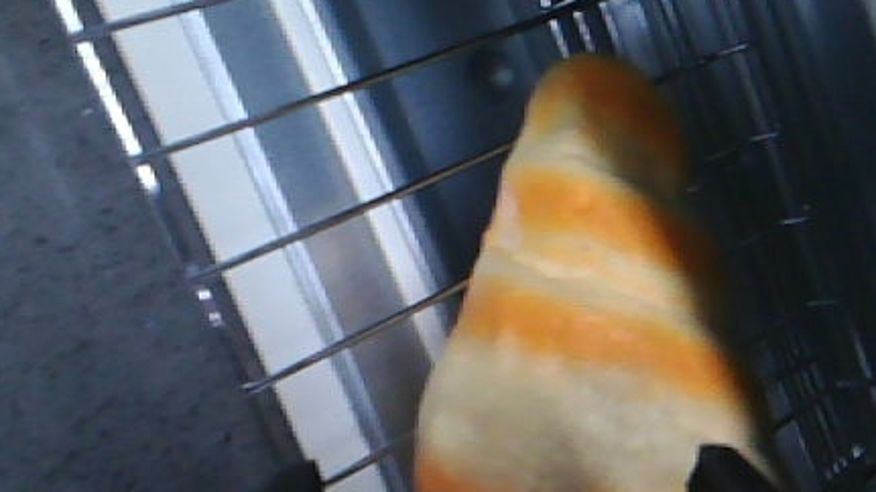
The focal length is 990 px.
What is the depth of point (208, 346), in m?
0.255
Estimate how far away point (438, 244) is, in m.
0.245
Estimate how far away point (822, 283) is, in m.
0.311
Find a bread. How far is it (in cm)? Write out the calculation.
Position in the image: (582, 381)
Edges: (419, 453), (740, 381)
Apparent size = sqrt((740 - 419)^2 + (453 - 381)^2) = 329 px
Actual size: about 6.3 cm
Depth = focal length * actual size / apparent size = 990 * 6.3 / 329 = 19.0 cm
